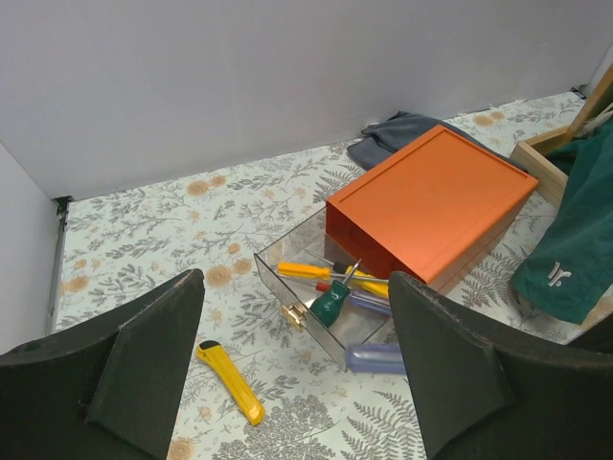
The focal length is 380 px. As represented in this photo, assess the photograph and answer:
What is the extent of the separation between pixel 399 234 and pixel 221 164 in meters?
0.42

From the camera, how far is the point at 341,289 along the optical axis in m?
0.44

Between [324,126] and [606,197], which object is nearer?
[606,197]

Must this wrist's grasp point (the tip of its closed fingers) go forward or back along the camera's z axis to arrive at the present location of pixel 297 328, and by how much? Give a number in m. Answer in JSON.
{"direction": "forward", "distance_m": 0.270}

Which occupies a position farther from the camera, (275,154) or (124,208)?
(275,154)

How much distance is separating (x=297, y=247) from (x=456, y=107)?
553 millimetres

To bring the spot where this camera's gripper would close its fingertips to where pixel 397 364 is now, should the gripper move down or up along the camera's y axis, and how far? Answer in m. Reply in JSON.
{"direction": "down", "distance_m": 0.069}

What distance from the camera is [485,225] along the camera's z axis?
0.45 m

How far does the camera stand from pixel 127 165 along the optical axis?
68.5 centimetres

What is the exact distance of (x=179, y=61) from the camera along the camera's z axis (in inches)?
22.73

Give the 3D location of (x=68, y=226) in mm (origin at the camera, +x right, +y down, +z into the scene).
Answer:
(-408, -12, 659)

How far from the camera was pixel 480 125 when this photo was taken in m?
0.79

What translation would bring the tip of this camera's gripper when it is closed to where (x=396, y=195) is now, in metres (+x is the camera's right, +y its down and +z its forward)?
(0.125, -0.067, 0.330)

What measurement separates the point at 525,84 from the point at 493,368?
37.42 inches

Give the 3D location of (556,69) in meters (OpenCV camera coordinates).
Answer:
(0.564, -0.359, 0.813)

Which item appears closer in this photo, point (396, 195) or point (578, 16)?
point (396, 195)

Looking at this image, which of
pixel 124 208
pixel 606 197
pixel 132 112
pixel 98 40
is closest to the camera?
pixel 606 197

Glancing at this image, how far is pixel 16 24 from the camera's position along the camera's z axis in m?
0.48

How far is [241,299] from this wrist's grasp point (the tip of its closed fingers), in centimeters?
42.6

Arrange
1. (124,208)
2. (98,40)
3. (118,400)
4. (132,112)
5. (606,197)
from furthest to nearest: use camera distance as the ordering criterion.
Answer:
(124,208) → (132,112) → (98,40) → (606,197) → (118,400)

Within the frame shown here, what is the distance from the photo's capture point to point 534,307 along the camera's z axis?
0.54m

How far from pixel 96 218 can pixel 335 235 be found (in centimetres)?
44.2

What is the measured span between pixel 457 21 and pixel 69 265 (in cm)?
78.8

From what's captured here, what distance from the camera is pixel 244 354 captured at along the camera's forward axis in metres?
0.51

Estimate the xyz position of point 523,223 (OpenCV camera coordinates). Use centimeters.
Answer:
(37.7, -1.6, 62.6)

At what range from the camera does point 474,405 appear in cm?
7.8

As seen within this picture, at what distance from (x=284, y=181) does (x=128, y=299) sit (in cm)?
33.4
